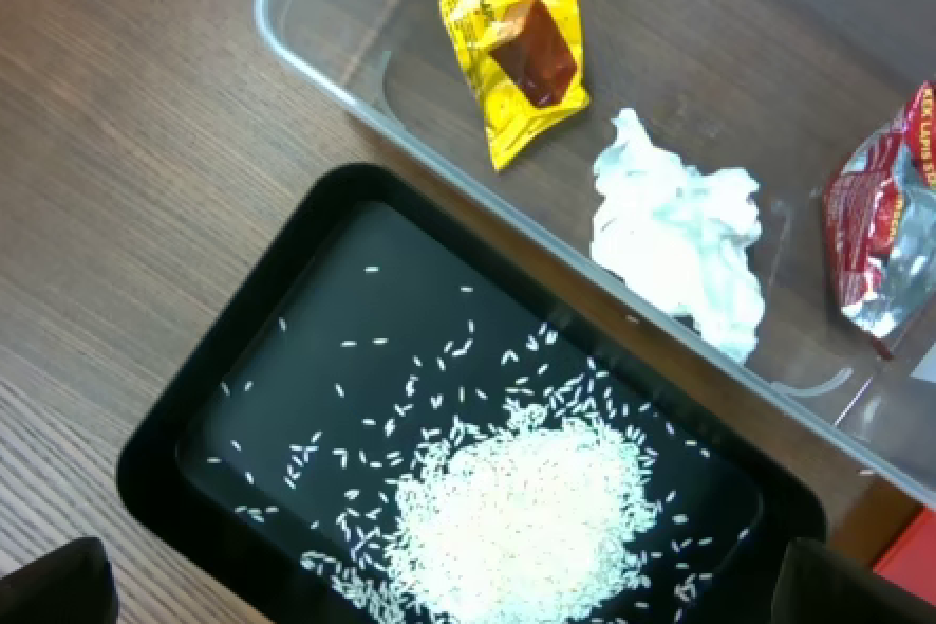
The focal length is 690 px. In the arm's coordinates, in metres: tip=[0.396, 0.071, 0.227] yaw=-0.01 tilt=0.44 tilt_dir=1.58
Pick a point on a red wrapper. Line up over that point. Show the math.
Red wrapper: at (899, 191)
Where the gripper would land: (453, 393)
Offset right in the image ≈ 0.181 m
Offset up in the image ≈ 0.090 m
Image right, in the arm's axes = (cos(yaw), sin(yaw)) = (cos(-0.01), sin(-0.01)) = (1.000, -0.010)
Image up, in the arm's axes = (-sin(yaw), cos(yaw)) = (0.010, 1.000)
Move = offset right * image right + offset up * image up = 0.181 * (1.000, -0.010) + 0.090 * (0.010, 1.000) = (0.182, 0.088) m
Target = tip + move = (0.396, 0.071) + (0.182, 0.088) = (0.578, 0.159) m
Distance to move = sqrt(0.182^2 + 0.088^2) = 0.202 m
Lined up before the move (within 0.02 m)? 0.202 >= 0.02, so no
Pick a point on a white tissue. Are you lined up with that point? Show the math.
White tissue: at (677, 216)
Where the gripper would land: (453, 393)
Offset right in the image ≈ 0.095 m
Offset up in the image ≈ 0.081 m
Image right, in the arm's axes = (cos(yaw), sin(yaw)) = (cos(-0.01), sin(-0.01)) = (1.000, -0.010)
Image up, in the arm's axes = (-sin(yaw), cos(yaw)) = (0.010, 1.000)
Move = offset right * image right + offset up * image up = 0.095 * (1.000, -0.010) + 0.081 * (0.010, 1.000) = (0.096, 0.080) m
Target = tip + move = (0.396, 0.071) + (0.096, 0.080) = (0.492, 0.151) m
Distance to move = sqrt(0.096^2 + 0.080^2) = 0.125 m
Lined up (within 0.02 m)? 0.125 >= 0.02, so no
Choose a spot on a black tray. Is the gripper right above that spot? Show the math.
Black tray: at (377, 273)
Where the gripper would land: (453, 393)
Offset right in the image ≈ -0.038 m
Offset up in the image ≈ 0.057 m
Image right, in the arm's axes = (cos(yaw), sin(yaw)) = (cos(-0.01), sin(-0.01)) = (1.000, -0.010)
Image up, in the arm's axes = (-sin(yaw), cos(yaw)) = (0.010, 1.000)
Move = offset right * image right + offset up * image up = -0.038 * (1.000, -0.010) + 0.057 * (0.010, 1.000) = (-0.037, 0.057) m
Target = tip + move = (0.396, 0.071) + (-0.037, 0.057) = (0.359, 0.128) m
Distance to move = sqrt((-0.037)^2 + 0.057^2) = 0.068 m
Lined up (within 0.02 m)? 0.068 >= 0.02, so no
